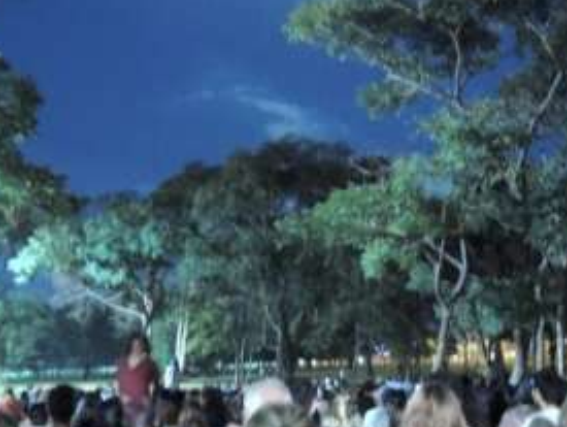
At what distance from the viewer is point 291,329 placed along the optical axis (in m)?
36.6

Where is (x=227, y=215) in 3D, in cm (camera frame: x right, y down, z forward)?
(-187, 7, 3105)

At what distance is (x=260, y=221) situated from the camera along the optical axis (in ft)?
102

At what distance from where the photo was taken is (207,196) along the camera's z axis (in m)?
30.8

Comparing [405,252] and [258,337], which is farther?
[258,337]

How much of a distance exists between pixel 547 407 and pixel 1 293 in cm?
5108

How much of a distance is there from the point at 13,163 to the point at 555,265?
44.5 ft

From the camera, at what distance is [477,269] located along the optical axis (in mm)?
27563

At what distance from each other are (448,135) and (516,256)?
9679 millimetres

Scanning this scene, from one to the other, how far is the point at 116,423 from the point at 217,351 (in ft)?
121

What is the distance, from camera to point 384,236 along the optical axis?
70.4 feet

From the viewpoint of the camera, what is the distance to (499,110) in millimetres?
20155

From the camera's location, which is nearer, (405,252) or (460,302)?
(405,252)

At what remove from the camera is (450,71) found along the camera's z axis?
20910 mm

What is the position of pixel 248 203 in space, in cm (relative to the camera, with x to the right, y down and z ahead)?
(-115, -34, 3068)

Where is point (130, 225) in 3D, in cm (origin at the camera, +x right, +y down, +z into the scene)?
(-534, 44, 3224)

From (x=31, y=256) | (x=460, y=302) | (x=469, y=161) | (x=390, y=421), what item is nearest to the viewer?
(x=390, y=421)

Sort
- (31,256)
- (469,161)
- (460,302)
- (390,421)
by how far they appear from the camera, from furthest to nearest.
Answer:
(31,256)
(460,302)
(469,161)
(390,421)

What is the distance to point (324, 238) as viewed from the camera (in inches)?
876

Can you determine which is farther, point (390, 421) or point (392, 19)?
point (392, 19)

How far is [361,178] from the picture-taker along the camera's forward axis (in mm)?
32063

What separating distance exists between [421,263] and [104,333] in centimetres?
4753

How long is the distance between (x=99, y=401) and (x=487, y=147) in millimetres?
10780
